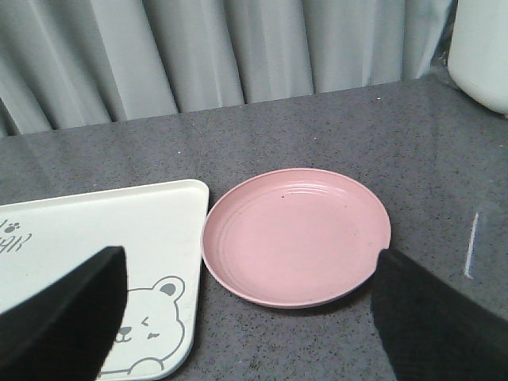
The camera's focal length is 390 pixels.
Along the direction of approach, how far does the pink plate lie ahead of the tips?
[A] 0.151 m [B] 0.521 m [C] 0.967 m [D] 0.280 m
D
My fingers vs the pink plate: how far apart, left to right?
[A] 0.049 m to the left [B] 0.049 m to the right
B
